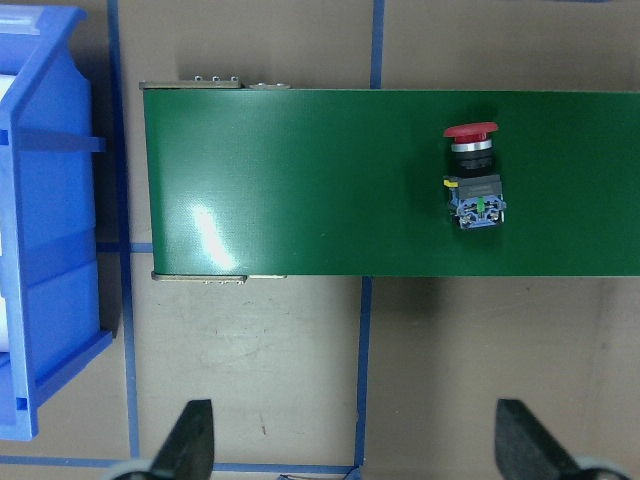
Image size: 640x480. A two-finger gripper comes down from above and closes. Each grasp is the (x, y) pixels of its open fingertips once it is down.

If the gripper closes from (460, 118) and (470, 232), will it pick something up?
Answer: Yes

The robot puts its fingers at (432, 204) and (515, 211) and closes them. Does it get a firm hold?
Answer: Yes

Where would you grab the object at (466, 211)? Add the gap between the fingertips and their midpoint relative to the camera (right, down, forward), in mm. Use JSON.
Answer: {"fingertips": [[460, 118], [473, 231]], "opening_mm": 90, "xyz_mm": [115, -52, 368]}

